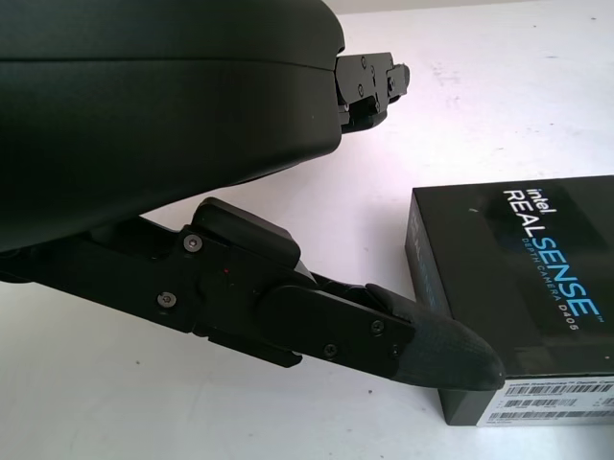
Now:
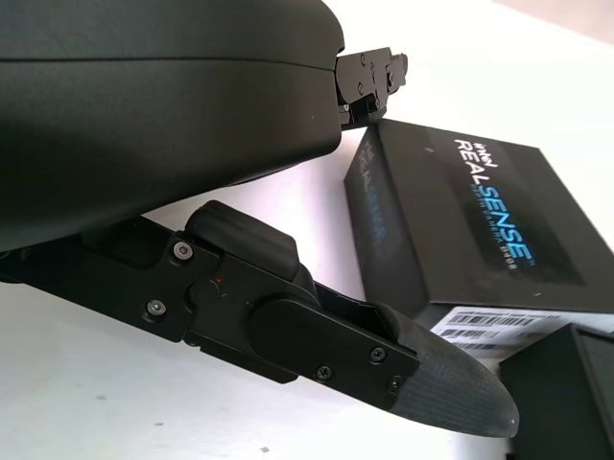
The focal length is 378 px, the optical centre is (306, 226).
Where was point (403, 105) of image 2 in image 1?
[431, 149]
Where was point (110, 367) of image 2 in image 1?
out of view
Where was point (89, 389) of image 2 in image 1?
out of view
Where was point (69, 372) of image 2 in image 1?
out of view
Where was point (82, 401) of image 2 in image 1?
out of view
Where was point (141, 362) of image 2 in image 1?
out of view
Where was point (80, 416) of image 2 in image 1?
out of view
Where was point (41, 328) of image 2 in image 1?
out of view
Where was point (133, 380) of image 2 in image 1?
out of view
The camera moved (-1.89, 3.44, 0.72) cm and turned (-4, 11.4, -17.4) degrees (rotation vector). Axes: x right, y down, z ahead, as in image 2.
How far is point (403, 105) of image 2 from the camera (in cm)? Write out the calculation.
Same point in image 1: (431, 149)
Lens distortion: small
With the camera's turn undone = (431, 149) rotated by (4, -11.4, 17.4) degrees = (374, 155)
Shift in y = 155 - 105 = 50 px
Pixels from centre = 155 - 226 = -71 px
Depth = (focal length · move down - pixels from centre · move ahead) / shift = (378 · 3.44 - (-71) · 0.72) / 50 = (1300.32 - (-51.12)) / 50 = 1351.44 / 50 = 27.0 cm
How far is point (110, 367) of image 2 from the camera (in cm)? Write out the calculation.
Same point in image 1: out of view, so can't triangulate
Estimated depth ≈ 12.6 cm
